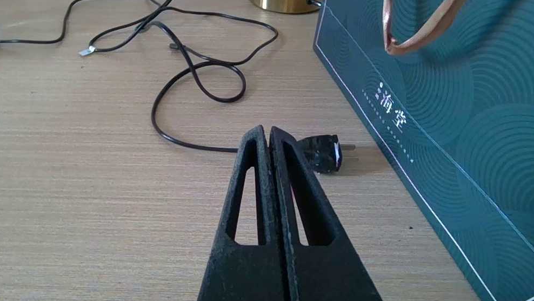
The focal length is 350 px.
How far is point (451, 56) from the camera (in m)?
0.21
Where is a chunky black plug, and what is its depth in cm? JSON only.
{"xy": [323, 154], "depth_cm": 28.0}
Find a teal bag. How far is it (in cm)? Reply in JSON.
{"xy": [458, 89], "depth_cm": 20.5}
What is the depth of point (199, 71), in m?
0.38
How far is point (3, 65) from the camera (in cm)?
39.2
